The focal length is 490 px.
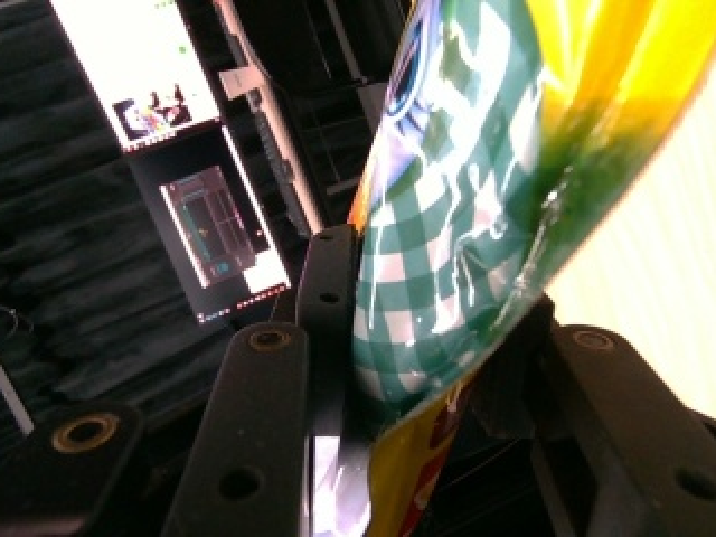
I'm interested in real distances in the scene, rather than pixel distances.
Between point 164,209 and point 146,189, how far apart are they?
8.0cm

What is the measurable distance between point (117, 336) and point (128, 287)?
0.203 m

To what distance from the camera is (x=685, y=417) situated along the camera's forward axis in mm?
59

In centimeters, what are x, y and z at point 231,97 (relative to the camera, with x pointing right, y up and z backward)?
(-32.8, 44.6, -126.4)

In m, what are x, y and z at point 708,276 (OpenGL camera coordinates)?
(0.226, -0.005, -0.305)

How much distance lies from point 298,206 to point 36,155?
105.7 cm

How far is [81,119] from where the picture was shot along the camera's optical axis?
1759 mm

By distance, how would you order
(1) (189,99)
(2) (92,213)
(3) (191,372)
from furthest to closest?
(3) (191,372), (2) (92,213), (1) (189,99)

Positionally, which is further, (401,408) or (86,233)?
(86,233)

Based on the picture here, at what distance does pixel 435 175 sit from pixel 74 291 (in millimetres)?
2099

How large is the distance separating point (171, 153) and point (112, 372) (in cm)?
95.7

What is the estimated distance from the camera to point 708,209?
0.286 m

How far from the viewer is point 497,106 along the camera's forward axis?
5.8cm

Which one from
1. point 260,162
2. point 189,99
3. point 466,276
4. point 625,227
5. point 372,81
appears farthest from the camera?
point 260,162

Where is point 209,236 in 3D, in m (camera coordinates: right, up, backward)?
(-0.479, 0.105, -1.574)

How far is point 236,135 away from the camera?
156.8 cm

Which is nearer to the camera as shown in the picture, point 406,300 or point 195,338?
point 406,300

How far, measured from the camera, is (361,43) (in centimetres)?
130.8

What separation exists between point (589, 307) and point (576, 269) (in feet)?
0.126

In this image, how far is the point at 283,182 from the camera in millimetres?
1512

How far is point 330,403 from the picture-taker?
84mm

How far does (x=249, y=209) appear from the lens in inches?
62.12

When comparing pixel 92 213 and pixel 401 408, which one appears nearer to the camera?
pixel 401 408
